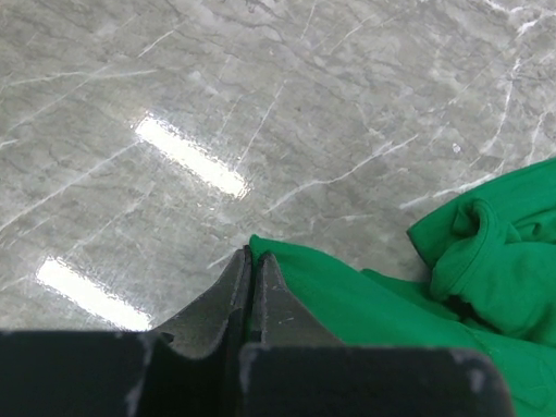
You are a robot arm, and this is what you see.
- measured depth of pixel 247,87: 305 mm
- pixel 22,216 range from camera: 277 mm
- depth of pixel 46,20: 282 mm
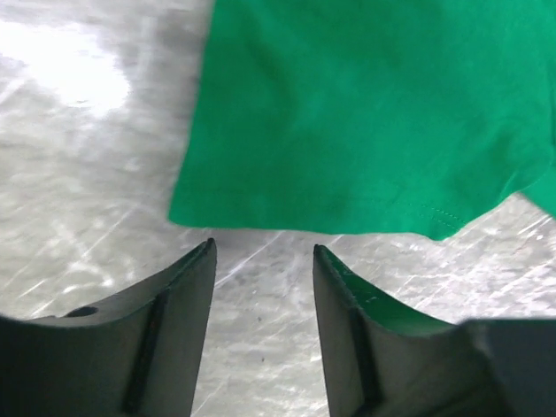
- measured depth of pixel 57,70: 126 mm
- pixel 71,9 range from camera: 117 mm
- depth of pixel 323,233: 196 mm
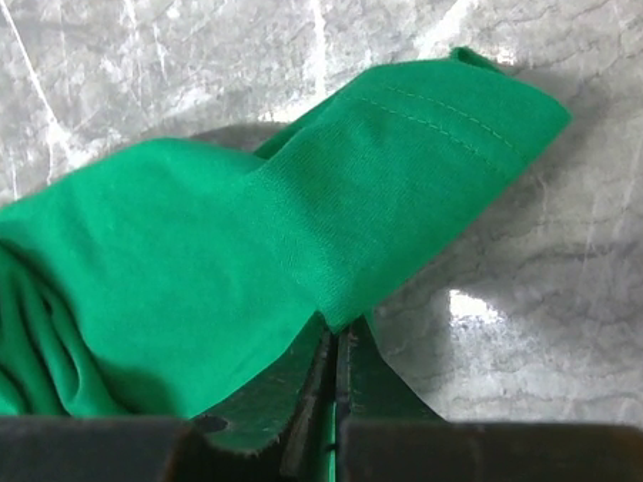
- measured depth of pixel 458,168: 129 mm
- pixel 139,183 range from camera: 198 mm
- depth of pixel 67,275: 228 mm
